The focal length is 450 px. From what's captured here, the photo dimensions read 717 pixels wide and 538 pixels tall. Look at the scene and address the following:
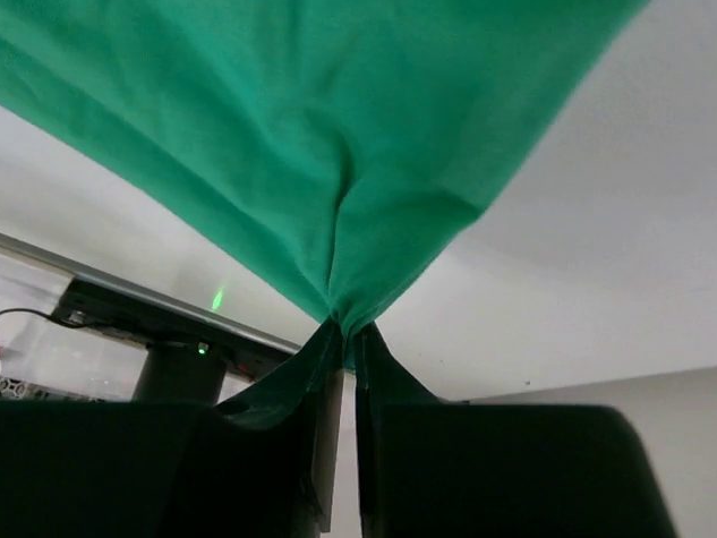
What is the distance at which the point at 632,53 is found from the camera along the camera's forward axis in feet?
0.387

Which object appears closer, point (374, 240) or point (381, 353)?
point (381, 353)

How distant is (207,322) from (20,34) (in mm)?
237

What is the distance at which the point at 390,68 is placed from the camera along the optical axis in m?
0.129

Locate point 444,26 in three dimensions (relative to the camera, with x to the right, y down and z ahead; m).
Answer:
(0.023, -0.064, 0.116)

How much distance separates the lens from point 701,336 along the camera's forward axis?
0.265 m

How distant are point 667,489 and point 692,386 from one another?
375mm

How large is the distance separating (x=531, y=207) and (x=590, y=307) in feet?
0.338

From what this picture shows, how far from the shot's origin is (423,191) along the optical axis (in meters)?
0.162

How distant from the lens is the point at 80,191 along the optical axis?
213 millimetres

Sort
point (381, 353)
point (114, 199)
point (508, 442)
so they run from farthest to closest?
point (114, 199), point (381, 353), point (508, 442)

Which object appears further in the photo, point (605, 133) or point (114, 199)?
point (114, 199)

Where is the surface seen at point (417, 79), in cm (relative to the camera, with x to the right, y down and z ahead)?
(1.7, -5.6, 13.0)

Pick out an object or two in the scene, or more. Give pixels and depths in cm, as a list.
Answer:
- shirt (323,134): 14.9 cm

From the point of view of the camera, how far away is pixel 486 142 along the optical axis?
0.147 meters

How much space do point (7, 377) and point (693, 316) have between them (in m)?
0.670

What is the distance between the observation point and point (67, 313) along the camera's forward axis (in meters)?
0.344

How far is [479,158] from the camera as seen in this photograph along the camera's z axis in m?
0.153
